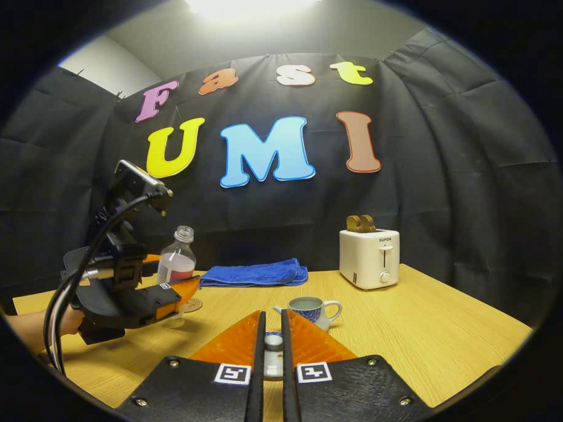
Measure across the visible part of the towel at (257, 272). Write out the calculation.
Actual span: about 33.2 cm
Opposite edges: (203, 275), (307, 271)
Apparent span = sqrt((307 - 203)^2 + (275 - 271)^2) = 104 px
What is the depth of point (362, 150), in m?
0.647
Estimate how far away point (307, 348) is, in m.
0.087
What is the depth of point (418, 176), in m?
0.598
